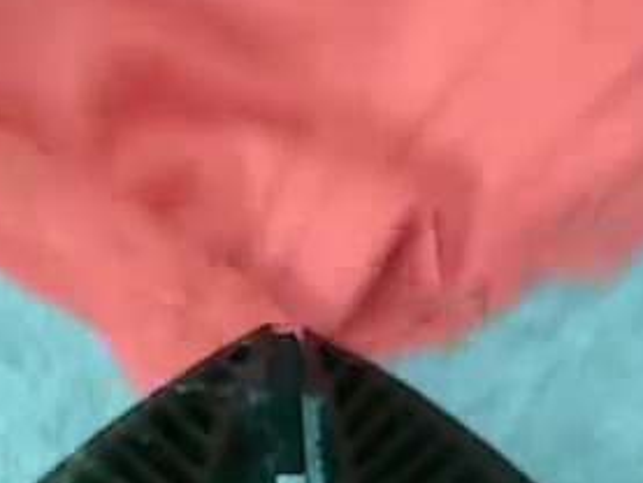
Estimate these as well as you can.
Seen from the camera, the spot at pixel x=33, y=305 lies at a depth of 8 inches.
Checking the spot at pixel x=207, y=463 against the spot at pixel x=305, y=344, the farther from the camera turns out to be the spot at pixel x=305, y=344.
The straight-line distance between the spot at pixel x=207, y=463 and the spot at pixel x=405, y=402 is 1 inch.
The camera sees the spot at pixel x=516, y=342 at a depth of 8 inches.
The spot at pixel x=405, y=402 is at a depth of 5 inches.
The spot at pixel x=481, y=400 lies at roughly 8 inches from the camera.
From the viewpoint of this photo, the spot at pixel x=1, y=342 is 9 inches away.
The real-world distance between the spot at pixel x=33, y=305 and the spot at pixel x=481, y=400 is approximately 4 inches.
